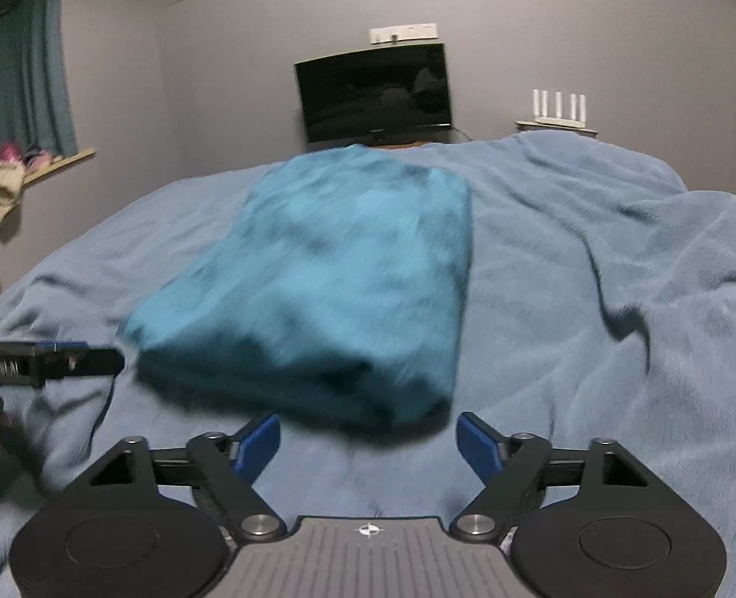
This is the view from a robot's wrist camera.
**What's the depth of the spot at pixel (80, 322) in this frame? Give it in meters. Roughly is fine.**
0.27 m

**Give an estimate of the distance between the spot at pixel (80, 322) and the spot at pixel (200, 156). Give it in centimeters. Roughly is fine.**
232 cm

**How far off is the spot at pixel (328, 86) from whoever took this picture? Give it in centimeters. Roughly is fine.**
164 cm

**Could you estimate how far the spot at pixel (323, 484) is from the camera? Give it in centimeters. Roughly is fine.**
15 cm

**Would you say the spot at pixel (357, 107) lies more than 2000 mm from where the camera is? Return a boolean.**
False

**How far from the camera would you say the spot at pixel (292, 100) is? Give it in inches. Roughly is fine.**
74 in

